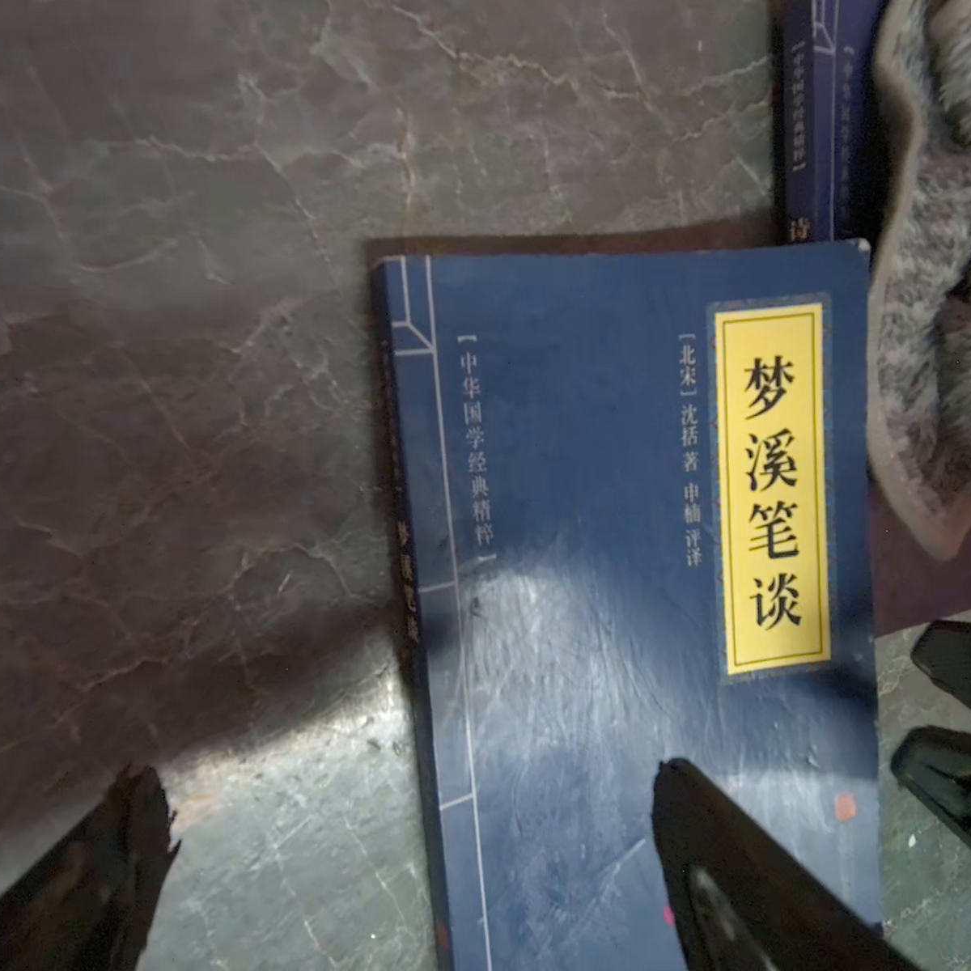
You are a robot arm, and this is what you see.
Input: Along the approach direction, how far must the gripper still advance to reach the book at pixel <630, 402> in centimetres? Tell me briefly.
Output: The book at pixel <630, 402>: 6.3 cm.
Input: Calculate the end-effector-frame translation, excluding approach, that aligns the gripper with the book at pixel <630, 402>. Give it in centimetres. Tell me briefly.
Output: The offset is 5.3 cm right and 4.4 cm up.
